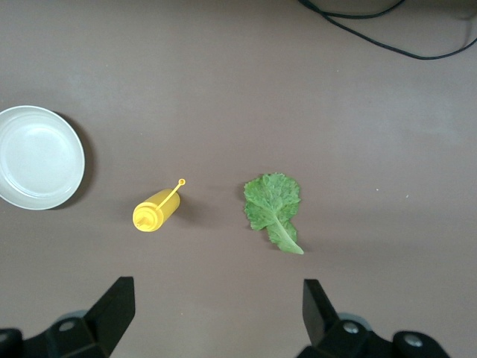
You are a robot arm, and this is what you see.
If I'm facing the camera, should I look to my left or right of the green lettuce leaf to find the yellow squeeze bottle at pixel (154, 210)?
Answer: right
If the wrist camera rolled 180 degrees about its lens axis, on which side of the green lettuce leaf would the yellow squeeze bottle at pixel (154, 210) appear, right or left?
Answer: right
